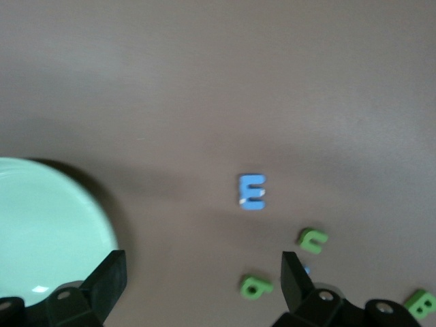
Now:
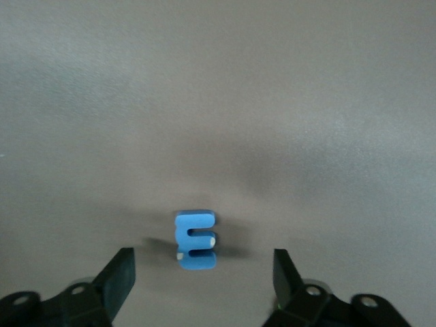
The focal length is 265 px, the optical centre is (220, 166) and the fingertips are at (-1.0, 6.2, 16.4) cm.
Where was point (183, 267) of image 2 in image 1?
[244, 208]
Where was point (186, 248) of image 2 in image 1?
[246, 196]
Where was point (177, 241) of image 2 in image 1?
[241, 191]
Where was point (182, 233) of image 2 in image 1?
[244, 186]
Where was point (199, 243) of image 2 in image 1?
[254, 193]
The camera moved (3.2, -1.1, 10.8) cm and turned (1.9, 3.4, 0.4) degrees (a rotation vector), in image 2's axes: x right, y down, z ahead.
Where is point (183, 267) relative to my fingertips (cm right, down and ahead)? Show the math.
Same point in image 1: (244, 208)
Lens distortion: small
Corrected for the turn = (244, 208) rotated by (-1.9, -3.4, -0.4) degrees = (229, 217)
Parallax in y = 217 − 267 = -50 px
Pixels from centre = 217 − 166 = 51 px
Depth = (focal length × move down − pixels from centre × move ahead) ÷ parallax = (265 × (-1.1) − 51 × 10.8) ÷ (-50) = (-291.5 − 550.8) ÷ (-50) = -842.3 ÷ (-50) = 16.8 cm
Right of the camera = (x − centre x) × depth ÷ focal length = (183 − 220) × 16.8 ÷ 265 = -2.3 cm
Down from the camera = (y − centre y) × depth ÷ focal length = (267 − 166) × 16.8 ÷ 265 = 6.4 cm
Offset = (right, down, depth) − fingertips = (-2.3, 6.4, 16.8) − (-1.0, 6.2, 16.4) = (-1.3, 0.2, 0.4) cm
If I closed now, would that point be between the fingertips? yes
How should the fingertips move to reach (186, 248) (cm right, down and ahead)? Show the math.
Same point in image 1: (246, 196)
Lens distortion: small
Corrected for the turn = (246, 196) rotated by (-1.9, -3.4, -0.4) degrees = (231, 205)
Parallax in x = 231 − 186 = 45 px
Pixels from centre = 231 − 220 = 11 px
Depth = (focal length × move right − pixels from centre × move ahead) ÷ parallax = (265 × 3.2 − 11 × 10.8) ÷ 45 = (848 − 118.8) ÷ 45 = 729.2 ÷ 45 = 16.2 cm
Right of the camera = (x − centre x) × depth ÷ focal length = (186 − 220) × 16.2 ÷ 265 = -2.1 cm
Down from the camera = (y − centre y) × depth ÷ focal length = (248 − 166) × 16.2 ÷ 265 = 5.0 cm
Offset = (right, down, depth) − fingertips = (-2.1, 5.0, 16.2) − (-1.0, 6.2, 16.4) = (-1.1, -1.2, -0.2) cm
If I closed now, would that point be between the fingertips? maybe
